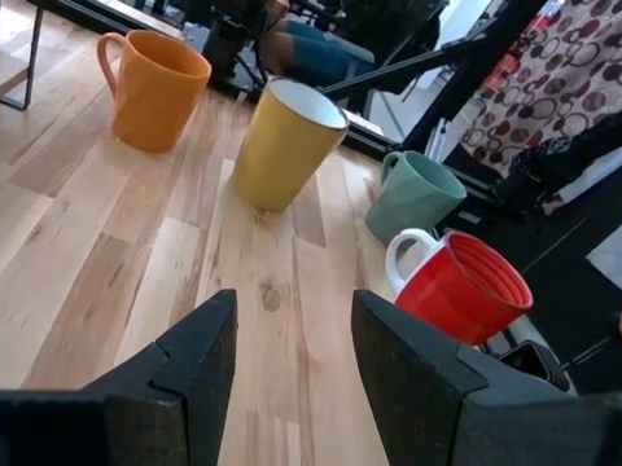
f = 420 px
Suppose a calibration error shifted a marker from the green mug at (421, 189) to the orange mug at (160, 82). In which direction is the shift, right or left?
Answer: left
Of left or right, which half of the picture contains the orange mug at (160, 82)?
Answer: left
